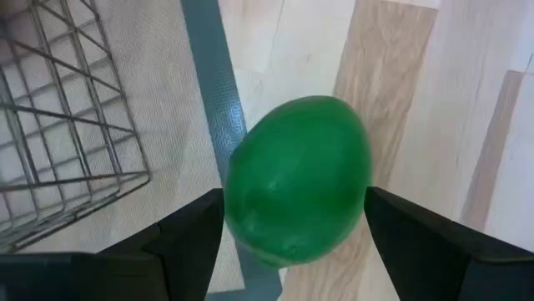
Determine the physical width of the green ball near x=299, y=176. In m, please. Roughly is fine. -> 0.06
